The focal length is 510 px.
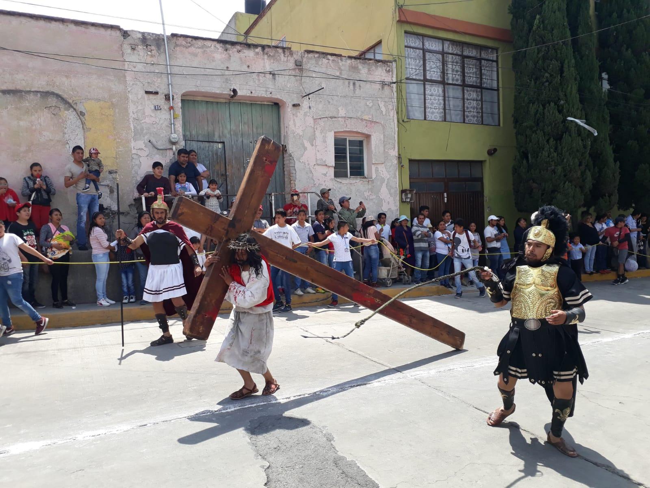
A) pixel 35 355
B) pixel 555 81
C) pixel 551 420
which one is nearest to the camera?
pixel 551 420

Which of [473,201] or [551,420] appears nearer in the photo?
[551,420]

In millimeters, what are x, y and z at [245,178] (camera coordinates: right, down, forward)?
(-716, -592, 4590)

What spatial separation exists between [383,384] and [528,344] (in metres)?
1.81

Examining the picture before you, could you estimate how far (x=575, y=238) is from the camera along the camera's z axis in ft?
46.0

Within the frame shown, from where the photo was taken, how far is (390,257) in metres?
12.1

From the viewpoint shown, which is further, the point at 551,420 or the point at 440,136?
the point at 440,136

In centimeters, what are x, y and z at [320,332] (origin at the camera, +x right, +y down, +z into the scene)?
(-7, 135, 778)

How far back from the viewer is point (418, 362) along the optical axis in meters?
5.95

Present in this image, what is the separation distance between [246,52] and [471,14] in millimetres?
7343

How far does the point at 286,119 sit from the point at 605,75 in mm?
12009

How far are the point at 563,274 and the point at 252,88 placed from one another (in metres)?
10.3

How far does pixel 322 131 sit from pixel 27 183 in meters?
6.89

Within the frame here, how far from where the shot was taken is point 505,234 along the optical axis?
511 inches

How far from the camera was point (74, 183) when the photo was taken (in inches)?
398

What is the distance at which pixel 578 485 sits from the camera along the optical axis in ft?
10.8

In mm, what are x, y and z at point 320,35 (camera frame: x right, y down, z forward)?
(-146, -7114, 17422)

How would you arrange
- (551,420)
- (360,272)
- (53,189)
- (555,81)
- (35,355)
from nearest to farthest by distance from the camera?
1. (551,420)
2. (35,355)
3. (53,189)
4. (360,272)
5. (555,81)

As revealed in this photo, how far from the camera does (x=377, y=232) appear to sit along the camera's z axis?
1211cm

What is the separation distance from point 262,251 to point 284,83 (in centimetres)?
905

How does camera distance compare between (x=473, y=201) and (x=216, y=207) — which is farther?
(x=473, y=201)

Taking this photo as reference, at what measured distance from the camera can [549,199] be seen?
14828 mm

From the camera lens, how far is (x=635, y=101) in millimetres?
16594
